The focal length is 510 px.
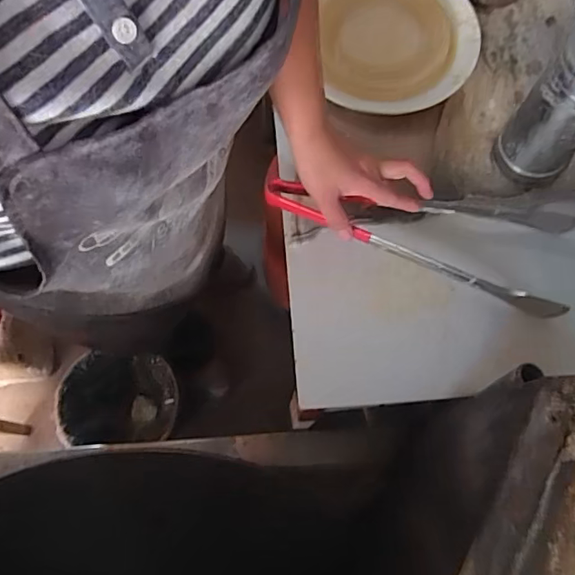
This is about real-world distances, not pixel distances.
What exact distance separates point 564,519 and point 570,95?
392 mm

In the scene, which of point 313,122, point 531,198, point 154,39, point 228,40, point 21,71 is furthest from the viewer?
point 531,198

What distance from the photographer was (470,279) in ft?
1.772

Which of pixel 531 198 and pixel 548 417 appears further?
pixel 531 198

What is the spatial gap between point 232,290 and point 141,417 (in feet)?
1.307

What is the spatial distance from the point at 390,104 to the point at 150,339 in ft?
1.770

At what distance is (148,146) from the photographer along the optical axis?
10.34 inches

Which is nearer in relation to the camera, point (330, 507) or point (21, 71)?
point (21, 71)

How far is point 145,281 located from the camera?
521 mm

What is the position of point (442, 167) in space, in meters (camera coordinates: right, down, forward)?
(0.182, -0.140, 0.617)

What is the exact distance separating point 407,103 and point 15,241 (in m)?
0.478

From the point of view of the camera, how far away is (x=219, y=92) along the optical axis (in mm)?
279

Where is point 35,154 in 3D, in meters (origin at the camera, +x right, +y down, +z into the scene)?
(-0.109, -0.057, 0.224)

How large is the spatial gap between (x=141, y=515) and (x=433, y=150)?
60.5 centimetres

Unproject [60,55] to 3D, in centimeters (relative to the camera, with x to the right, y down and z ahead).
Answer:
(-9.5, -9.7, 21.9)

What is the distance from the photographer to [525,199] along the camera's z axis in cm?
60.1

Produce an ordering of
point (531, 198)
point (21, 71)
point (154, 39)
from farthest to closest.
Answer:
1. point (531, 198)
2. point (154, 39)
3. point (21, 71)

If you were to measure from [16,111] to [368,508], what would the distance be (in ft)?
1.872

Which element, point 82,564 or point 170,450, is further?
point 170,450

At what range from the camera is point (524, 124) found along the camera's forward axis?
54.8cm

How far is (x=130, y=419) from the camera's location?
123.8 cm

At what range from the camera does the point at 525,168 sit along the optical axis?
59.2cm

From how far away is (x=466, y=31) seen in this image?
66.1cm
